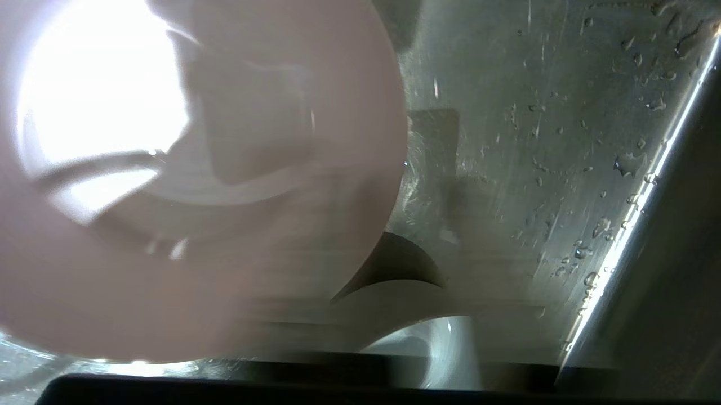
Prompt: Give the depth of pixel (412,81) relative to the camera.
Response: 14.5 centimeters

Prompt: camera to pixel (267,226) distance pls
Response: 14.3 centimeters

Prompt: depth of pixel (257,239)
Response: 14.3 centimeters

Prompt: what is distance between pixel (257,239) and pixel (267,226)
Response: 0.6 centimeters

